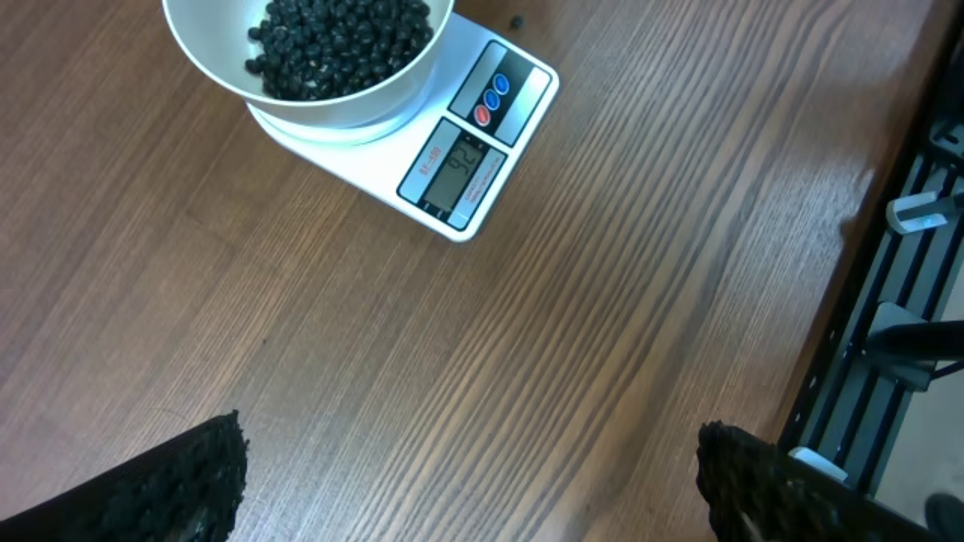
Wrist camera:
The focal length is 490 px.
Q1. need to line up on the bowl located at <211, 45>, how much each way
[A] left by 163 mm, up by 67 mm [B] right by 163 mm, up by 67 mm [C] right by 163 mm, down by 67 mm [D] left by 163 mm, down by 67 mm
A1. [A]

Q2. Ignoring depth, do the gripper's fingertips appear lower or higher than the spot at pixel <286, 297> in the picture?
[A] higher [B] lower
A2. [B]

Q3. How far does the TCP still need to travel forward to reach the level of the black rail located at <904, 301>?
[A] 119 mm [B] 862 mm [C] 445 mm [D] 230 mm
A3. [D]

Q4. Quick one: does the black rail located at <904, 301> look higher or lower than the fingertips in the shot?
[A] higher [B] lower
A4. [A]

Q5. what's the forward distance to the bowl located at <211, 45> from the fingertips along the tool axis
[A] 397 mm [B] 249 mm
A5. [B]

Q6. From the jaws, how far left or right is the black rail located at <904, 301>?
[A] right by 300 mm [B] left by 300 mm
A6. [A]

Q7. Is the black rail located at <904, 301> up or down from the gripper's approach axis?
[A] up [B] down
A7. [B]

